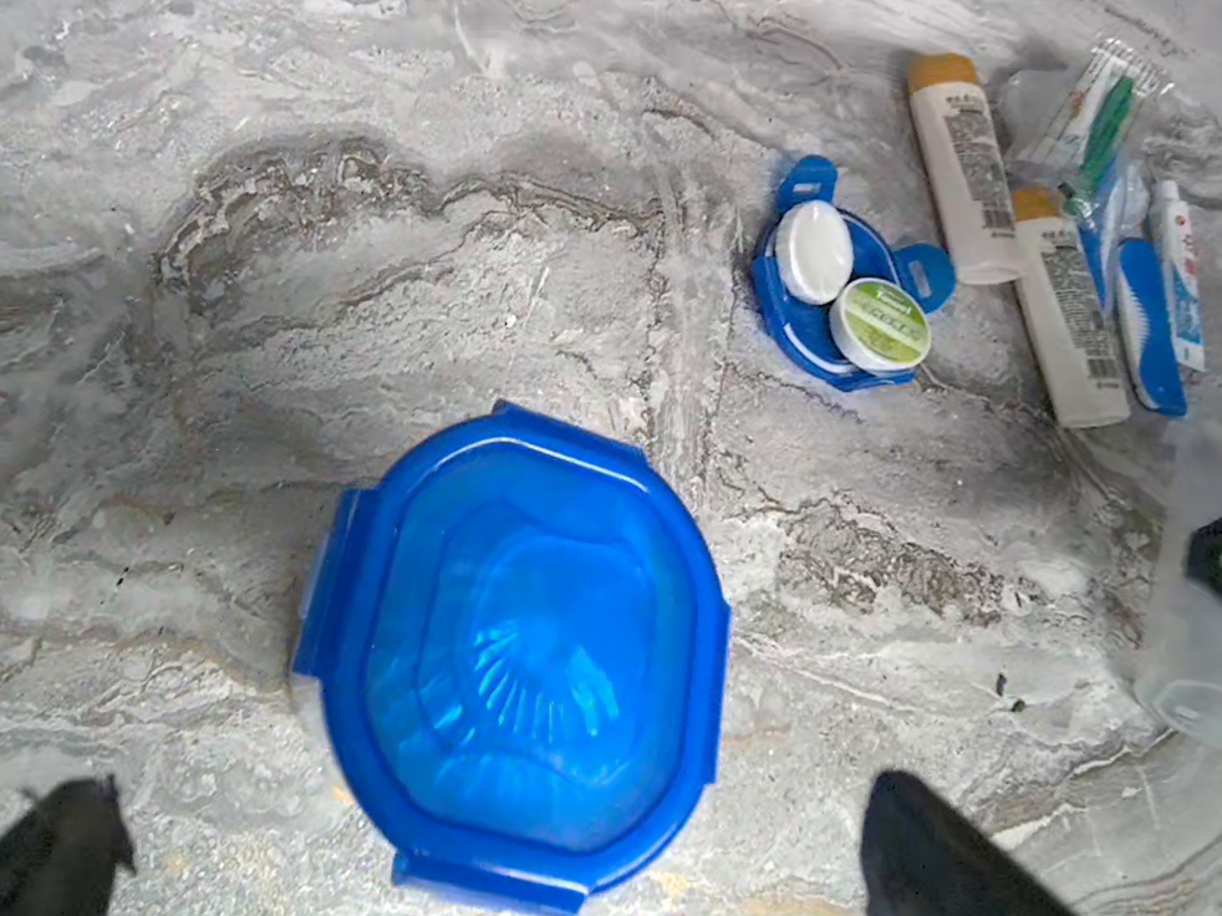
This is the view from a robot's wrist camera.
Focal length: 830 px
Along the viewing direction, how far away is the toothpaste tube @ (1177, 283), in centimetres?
48.1

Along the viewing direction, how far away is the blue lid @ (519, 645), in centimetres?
15.9

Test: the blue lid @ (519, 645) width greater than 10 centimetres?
No

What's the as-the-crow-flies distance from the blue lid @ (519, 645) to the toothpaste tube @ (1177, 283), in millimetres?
515

